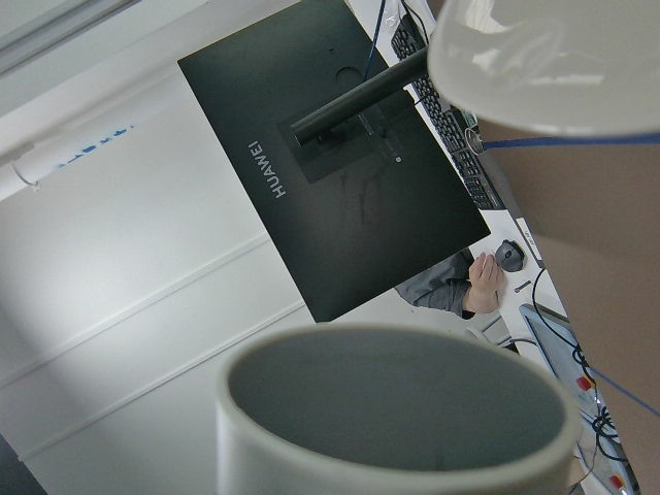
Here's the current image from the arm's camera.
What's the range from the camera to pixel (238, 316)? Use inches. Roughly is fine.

103

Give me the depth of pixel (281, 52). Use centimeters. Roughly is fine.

83

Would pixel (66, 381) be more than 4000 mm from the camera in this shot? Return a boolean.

False

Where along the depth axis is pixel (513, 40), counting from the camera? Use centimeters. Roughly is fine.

15

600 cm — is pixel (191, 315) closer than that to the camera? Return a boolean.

True

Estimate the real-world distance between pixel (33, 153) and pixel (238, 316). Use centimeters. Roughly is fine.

125

